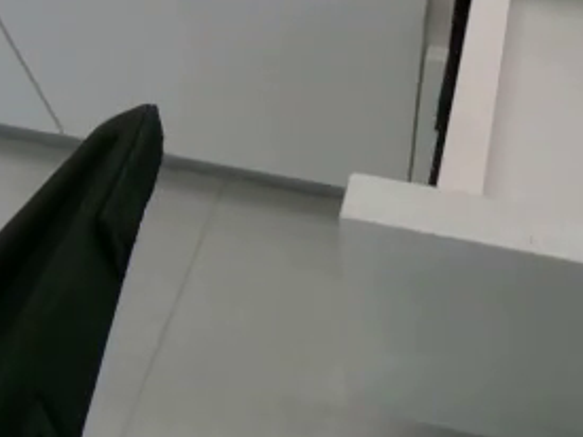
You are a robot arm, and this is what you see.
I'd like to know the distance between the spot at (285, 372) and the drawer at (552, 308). 19.1 inches
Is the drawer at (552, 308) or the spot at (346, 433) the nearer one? the drawer at (552, 308)
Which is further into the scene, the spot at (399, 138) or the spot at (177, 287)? the spot at (177, 287)
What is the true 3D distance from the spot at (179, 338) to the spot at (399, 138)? 11.9 inches
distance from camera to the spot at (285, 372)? 26.8 inches
